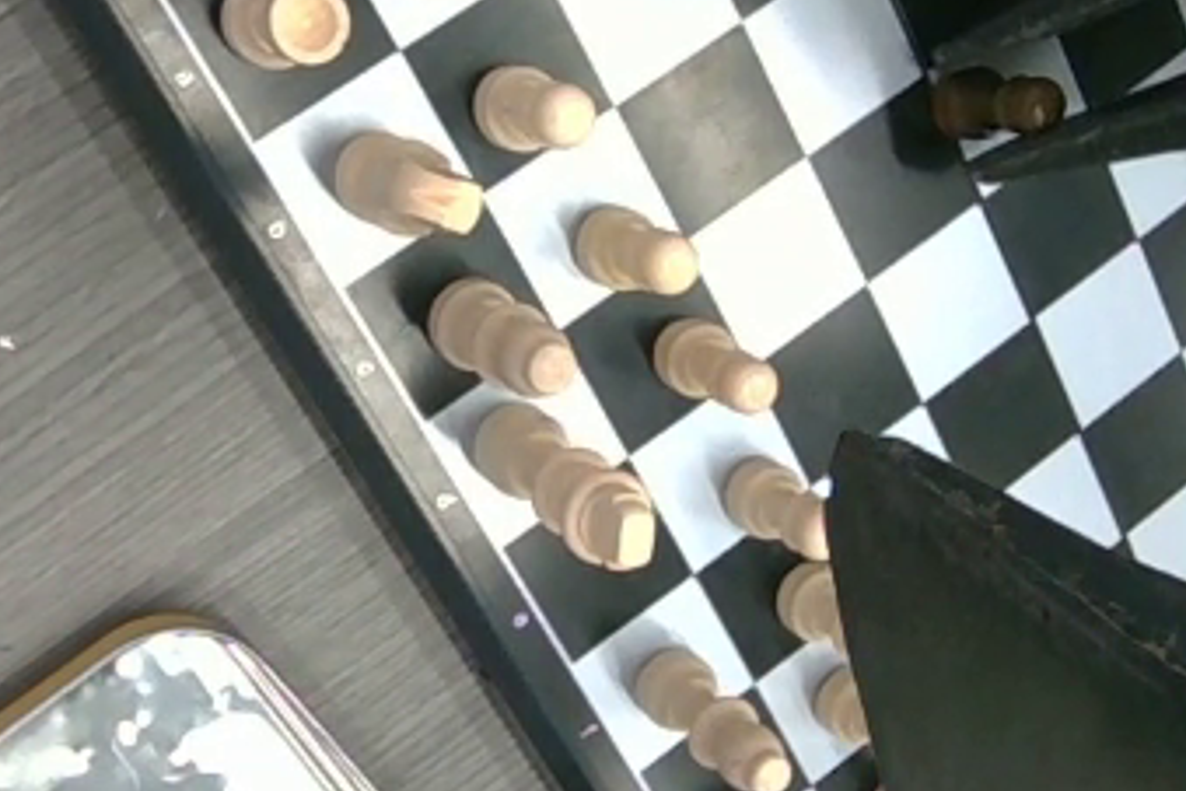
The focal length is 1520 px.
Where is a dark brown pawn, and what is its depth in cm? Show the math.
Position in the image: (991, 106)
Edge pixels: (932, 107), (1060, 94)
Size in the image = √((1060 - 932)² + (107 - 94)²) = 129 px
Real size ≈ 2.5 cm
Depth = focal length × real size / size in the image = 1520 × 2.5 / 129 = 29.5 cm
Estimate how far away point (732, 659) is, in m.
0.323
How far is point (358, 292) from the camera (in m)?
0.282
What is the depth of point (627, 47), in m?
0.291
